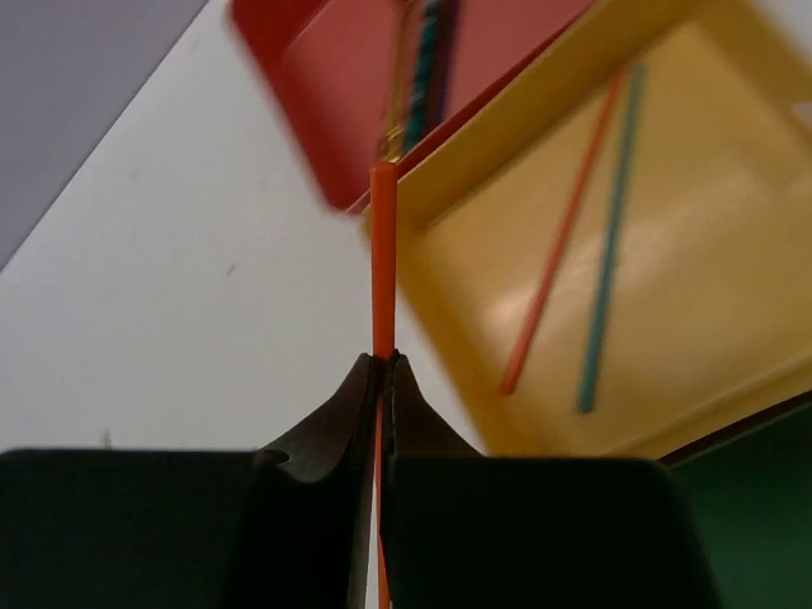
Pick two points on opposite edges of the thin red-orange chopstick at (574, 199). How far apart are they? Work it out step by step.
Real size ≈ 18.9 cm
Edges: (505, 393), (621, 72)
Size in the image = √((621 − 505)² + (393 − 72)²) = 341 px
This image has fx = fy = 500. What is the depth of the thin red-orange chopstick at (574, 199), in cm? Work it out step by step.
Depth = focal length × real size / size in the image = 500 × 18.9 / 341 = 27.7 cm
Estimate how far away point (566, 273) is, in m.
0.28
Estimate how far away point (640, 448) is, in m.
0.25
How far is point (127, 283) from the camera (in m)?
0.48
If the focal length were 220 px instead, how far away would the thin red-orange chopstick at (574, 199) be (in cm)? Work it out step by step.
Depth = focal length × real size / size in the image = 220 × 18.9 / 341 = 12.2 cm
